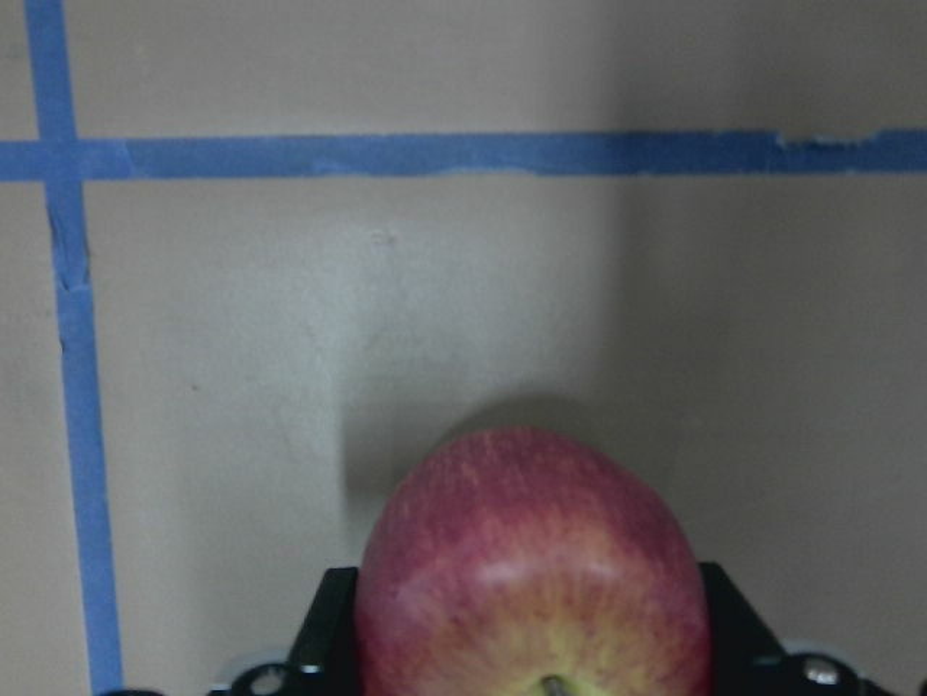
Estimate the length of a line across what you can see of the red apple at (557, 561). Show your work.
Real span: about 6.5 cm
Edges: (362, 561), (695, 561)
Span in the image = 695 - 362 = 333 px
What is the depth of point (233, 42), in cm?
15.9
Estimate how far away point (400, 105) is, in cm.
15.9
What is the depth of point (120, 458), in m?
0.18
